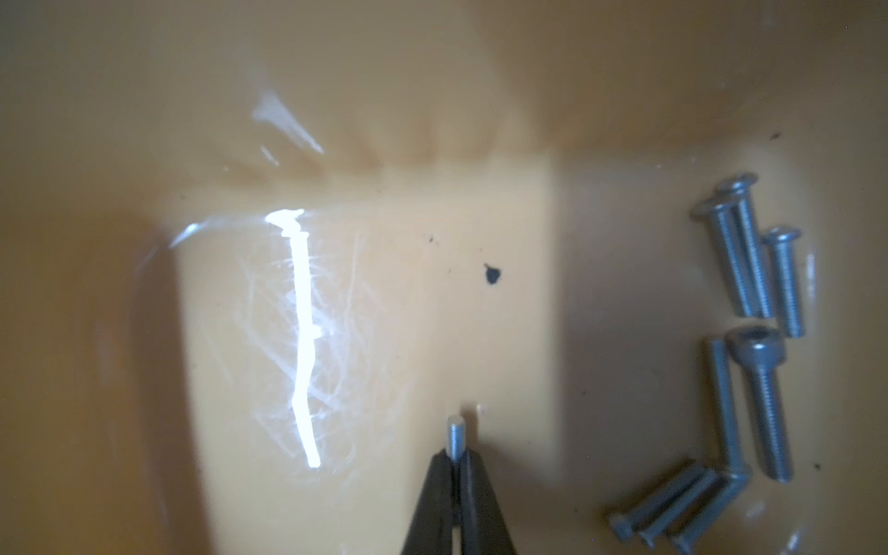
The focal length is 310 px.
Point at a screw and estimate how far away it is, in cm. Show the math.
Location: (778, 237)
Edge pixels: (781, 226), (785, 334)
Apparent size = sqrt((785 - 781)^2 + (334 - 226)^2) = 108 px
Real size: about 3.3 cm
Distance from the camera = focal length * real size / apparent size = 310 * 3.3 / 108 = 9.5 cm
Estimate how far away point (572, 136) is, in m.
0.089
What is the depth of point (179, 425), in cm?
9.9
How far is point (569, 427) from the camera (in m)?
0.103
